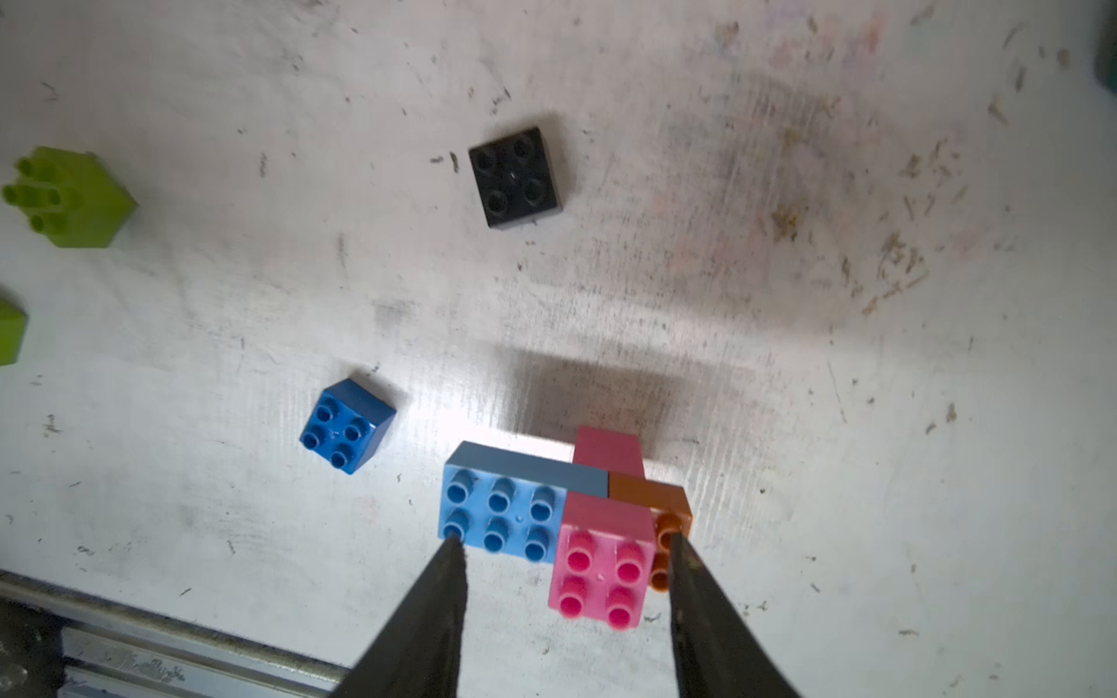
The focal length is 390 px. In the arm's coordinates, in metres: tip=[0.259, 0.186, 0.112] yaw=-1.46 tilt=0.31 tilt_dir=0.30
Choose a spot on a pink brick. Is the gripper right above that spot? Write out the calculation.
Pink brick: at (607, 536)
Spot straight below the gripper: (583, 409)
Error right in the image ≈ 0.010 m
Error up in the image ≈ -0.012 m
Image right, in the arm's axes = (cos(yaw), sin(yaw)) = (cos(-1.46), sin(-1.46)) = (0.111, -0.994)
Image up, in the arm's axes = (-sin(yaw), cos(yaw)) = (0.994, 0.111)
Move = error right × image right + error up × image up = 0.010 × (0.111, -0.994) + (-0.012) × (0.994, 0.111) = (-0.011, -0.011) m
Target = tip + move = (0.259, 0.186) + (-0.011, -0.011) = (0.248, 0.175) m
Length of the move = √((-0.011)² + (-0.011)²) = 0.016 m
Lined up (within 0.02 m)? 0.016 < 0.02, so yes
